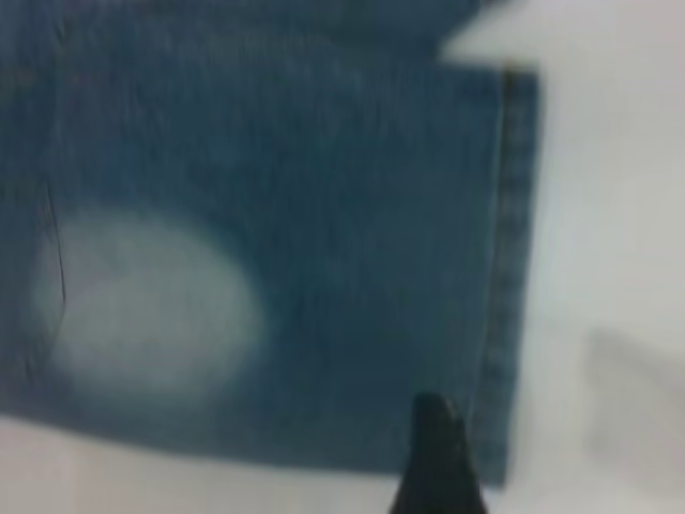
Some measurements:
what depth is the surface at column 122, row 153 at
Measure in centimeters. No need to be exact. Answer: 34 centimeters
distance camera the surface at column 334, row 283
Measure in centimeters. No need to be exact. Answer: 30 centimeters
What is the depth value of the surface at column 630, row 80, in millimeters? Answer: 265 millimeters
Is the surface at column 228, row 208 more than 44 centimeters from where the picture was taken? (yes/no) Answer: no
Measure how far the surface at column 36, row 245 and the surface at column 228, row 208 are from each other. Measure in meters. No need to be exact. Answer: 0.13 meters
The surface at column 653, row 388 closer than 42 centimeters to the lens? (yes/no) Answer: yes
